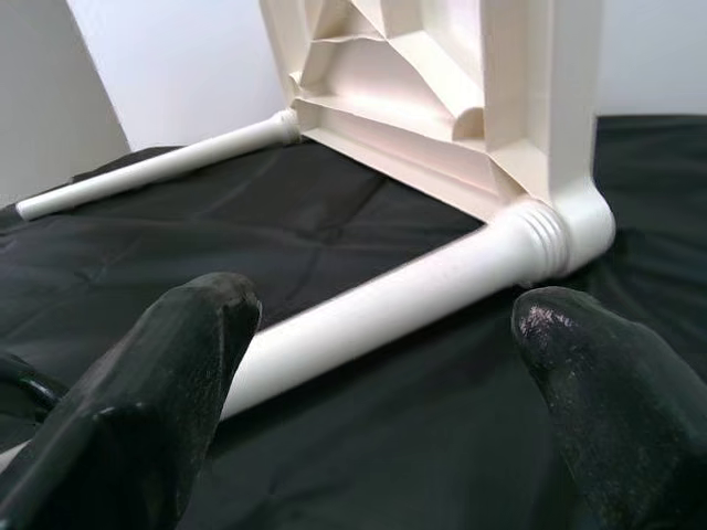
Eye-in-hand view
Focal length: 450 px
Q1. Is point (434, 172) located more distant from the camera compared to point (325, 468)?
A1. Yes

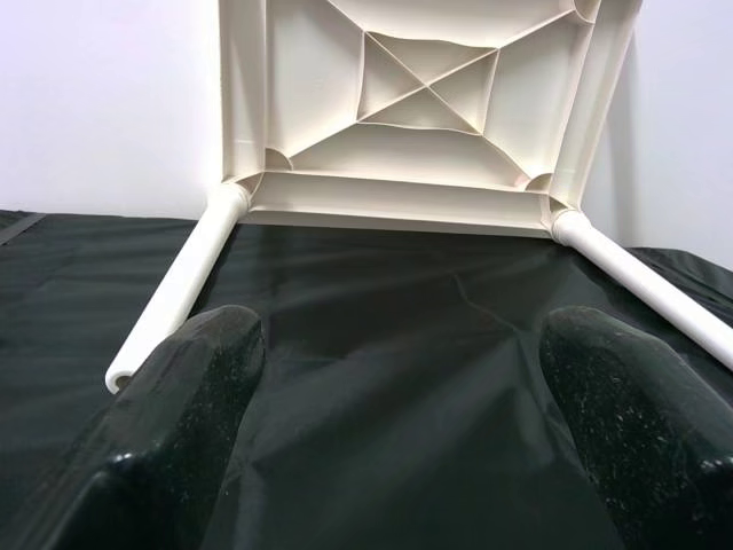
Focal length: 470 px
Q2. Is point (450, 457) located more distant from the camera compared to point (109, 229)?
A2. No

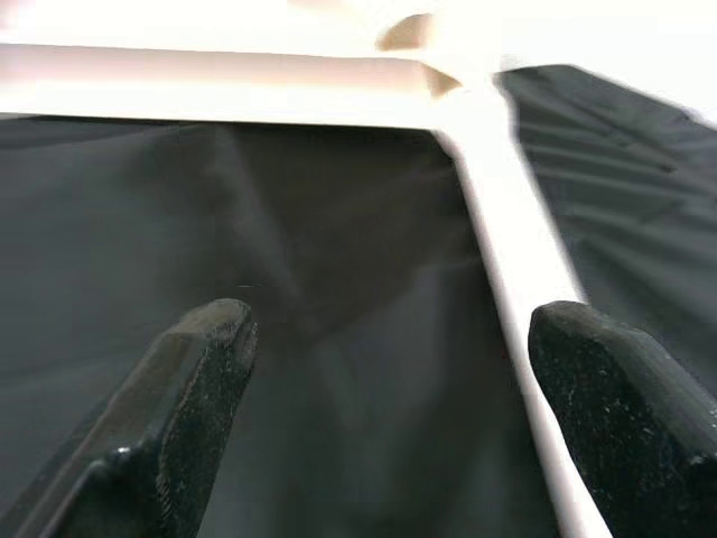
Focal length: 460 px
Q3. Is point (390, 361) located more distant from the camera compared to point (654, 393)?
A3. Yes

